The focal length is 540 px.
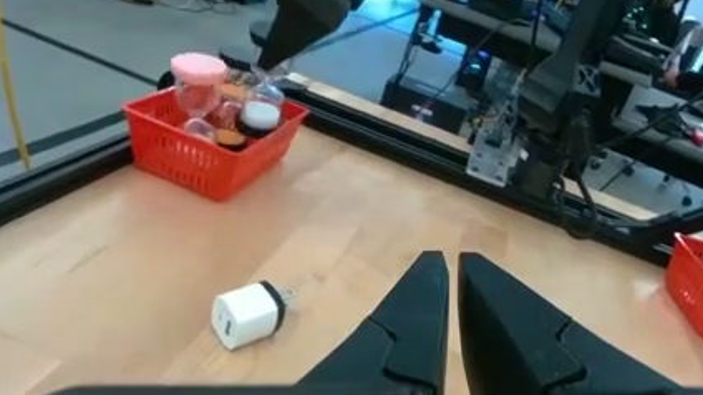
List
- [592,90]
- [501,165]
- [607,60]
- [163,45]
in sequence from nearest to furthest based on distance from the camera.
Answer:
[592,90] → [501,165] → [607,60] → [163,45]

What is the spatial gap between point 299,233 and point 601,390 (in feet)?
1.361

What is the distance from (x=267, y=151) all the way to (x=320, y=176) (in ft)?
0.238

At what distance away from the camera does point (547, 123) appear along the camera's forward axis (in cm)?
58.5

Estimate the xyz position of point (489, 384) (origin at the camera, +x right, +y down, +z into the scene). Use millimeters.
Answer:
(21, 28, 81)

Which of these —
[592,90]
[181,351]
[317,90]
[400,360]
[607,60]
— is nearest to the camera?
[400,360]

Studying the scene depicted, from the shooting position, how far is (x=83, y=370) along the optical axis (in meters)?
0.300

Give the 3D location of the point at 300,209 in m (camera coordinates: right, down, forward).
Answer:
(-0.045, 0.011, 0.497)

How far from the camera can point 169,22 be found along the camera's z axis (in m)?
3.620

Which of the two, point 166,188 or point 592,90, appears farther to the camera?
point 592,90

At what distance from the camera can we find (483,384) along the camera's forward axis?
0.282 feet

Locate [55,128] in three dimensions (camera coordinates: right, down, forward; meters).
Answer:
(-1.143, -0.270, 2.179)

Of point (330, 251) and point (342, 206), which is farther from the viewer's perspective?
point (342, 206)

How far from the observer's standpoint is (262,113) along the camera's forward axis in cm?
50.3

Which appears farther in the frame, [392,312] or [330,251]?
[330,251]

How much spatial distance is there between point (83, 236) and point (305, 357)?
17.9cm

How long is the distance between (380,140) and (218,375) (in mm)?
390

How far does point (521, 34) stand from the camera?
957mm

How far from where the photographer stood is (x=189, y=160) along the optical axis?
457mm

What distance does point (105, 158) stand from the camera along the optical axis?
1.499 feet

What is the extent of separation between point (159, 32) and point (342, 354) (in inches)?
145.34

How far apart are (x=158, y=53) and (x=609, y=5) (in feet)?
9.662

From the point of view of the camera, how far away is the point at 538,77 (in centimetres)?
58.9
